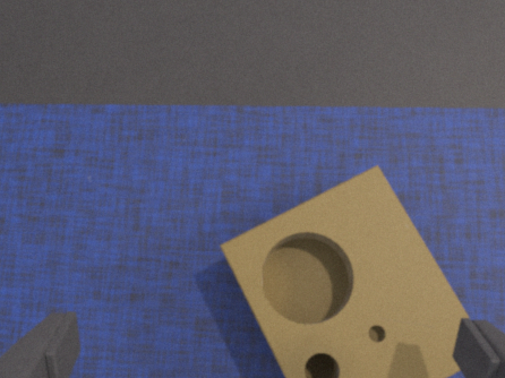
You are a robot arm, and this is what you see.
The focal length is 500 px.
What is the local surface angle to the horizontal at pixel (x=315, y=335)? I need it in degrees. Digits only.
0
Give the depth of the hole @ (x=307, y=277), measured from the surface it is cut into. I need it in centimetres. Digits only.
1.3
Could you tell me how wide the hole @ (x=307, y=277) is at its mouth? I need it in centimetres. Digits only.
3.0
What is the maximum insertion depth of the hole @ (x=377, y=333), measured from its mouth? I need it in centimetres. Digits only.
0.4
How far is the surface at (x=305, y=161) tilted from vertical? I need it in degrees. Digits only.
90
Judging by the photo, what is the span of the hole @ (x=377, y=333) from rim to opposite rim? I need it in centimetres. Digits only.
0.5
